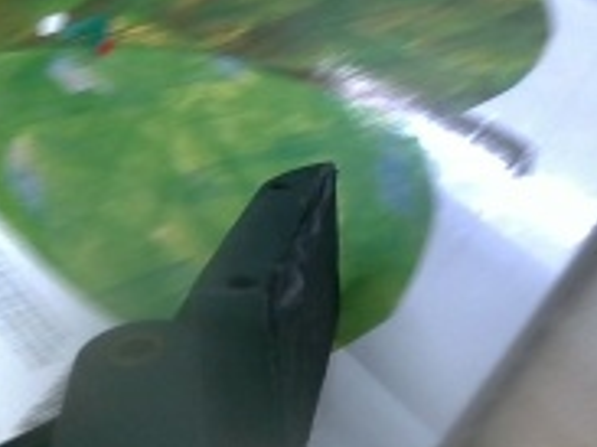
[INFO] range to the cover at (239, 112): 0.138 m
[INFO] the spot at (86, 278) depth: 0.138 m
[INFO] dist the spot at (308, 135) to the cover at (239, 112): 0.018 m
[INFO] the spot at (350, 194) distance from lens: 0.117 m
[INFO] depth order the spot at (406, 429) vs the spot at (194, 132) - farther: The spot at (194, 132)
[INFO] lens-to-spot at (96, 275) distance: 0.134 m
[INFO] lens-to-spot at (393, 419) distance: 0.114 m
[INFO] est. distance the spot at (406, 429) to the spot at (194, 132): 0.067 m
